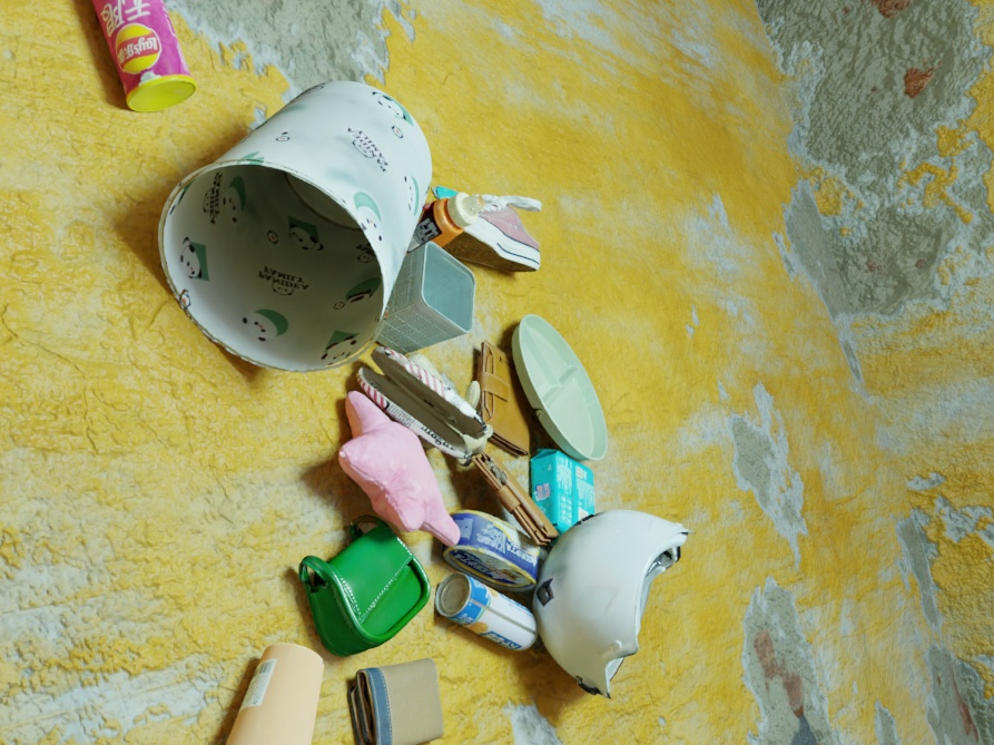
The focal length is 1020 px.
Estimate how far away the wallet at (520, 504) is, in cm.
125.5
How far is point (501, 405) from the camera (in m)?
1.35
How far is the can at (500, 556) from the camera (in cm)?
121.9
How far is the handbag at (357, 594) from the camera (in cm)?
105.1
